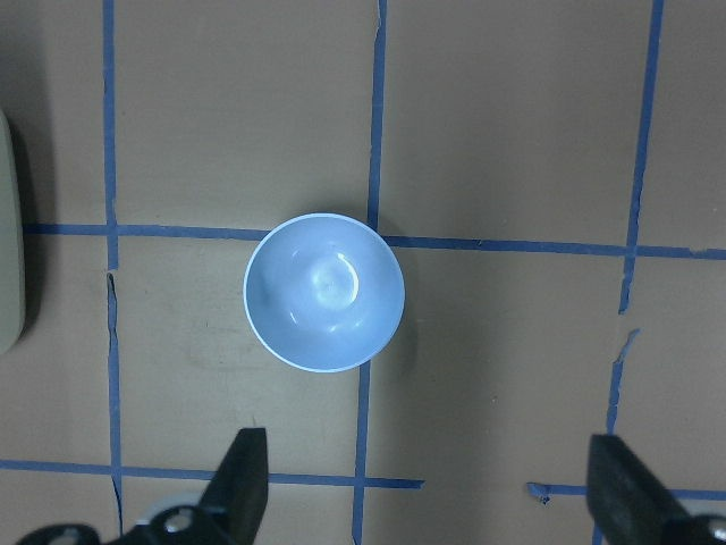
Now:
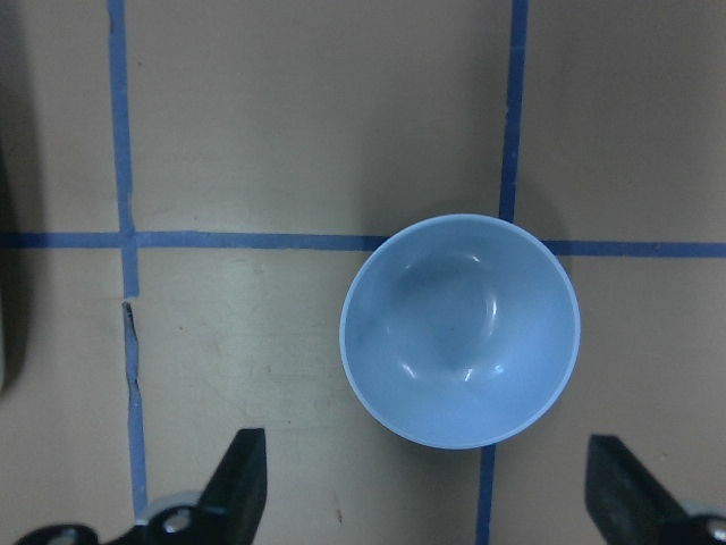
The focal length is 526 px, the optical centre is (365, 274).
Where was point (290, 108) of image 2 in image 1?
[226, 140]
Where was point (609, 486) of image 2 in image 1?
on the gripper
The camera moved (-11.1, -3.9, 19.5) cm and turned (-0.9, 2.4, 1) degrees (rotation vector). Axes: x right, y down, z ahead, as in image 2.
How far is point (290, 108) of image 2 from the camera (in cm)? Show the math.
Same point in image 1: (226, 140)
Lens distortion: small
Without the rotation = (226, 140) rotated by (0.9, -2.4, -1) degrees = (199, 132)
Parallax in x = 199 - 290 = -91 px
Pixels from centre = 199 - 365 = -166 px
Depth = (focal length · move right - pixels from centre · move ahead) / parallax = (526 · (-11.1) - (-166) · 19.5) / (-91) = (-5838.6 - (-3237)) / (-91) = -2601.6 / (-91) = 28.6 cm
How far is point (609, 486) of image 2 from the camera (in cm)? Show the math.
Same point in image 1: it moves with the camera, so can't triangulate
Estimated depth ≈ 13.1 cm
